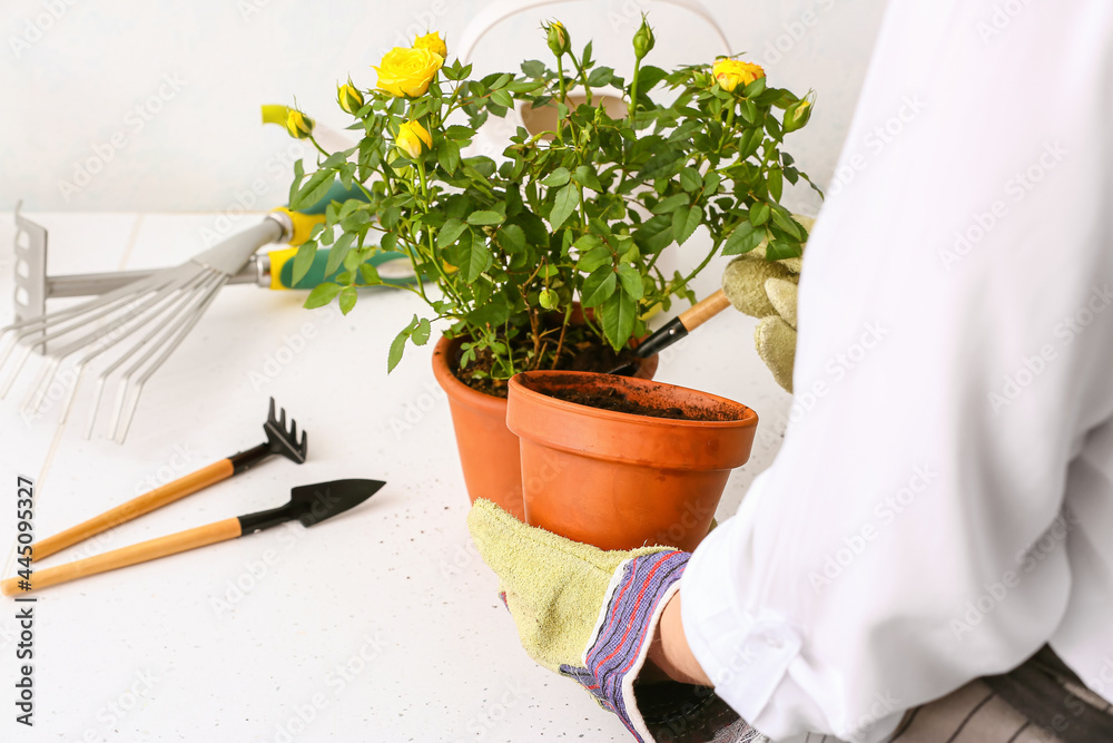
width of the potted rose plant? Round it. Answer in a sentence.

The physical width of the potted rose plant comes out to 30 centimetres.

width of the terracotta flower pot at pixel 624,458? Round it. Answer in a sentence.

The physical width of the terracotta flower pot at pixel 624,458 comes out to 12 centimetres.

